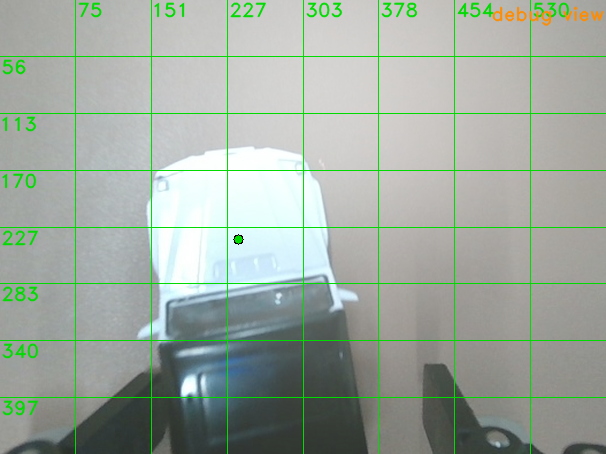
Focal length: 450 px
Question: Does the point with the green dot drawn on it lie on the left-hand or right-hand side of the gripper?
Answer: Left

